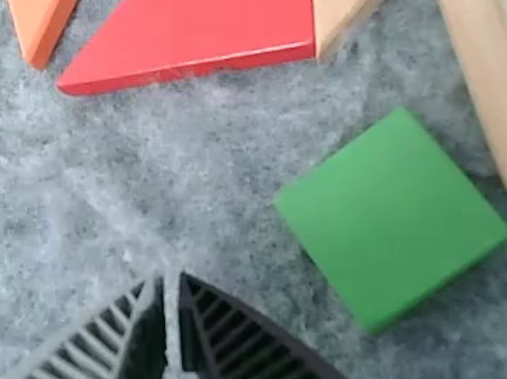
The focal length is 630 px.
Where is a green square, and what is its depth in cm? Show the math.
Position in the image: (394, 216)
Endpoints: (318, 268), (460, 168)
Size in the image = sqrt((460 - 318)**2 + (268 - 168)**2) = 174 px
Physical size ~ 3.4 cm
Depth = focal length * physical size / size in the image = 630 * 3.4 / 174 = 12.3 cm
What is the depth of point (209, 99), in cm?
15.4
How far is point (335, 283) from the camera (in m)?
0.13
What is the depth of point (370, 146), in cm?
12.9
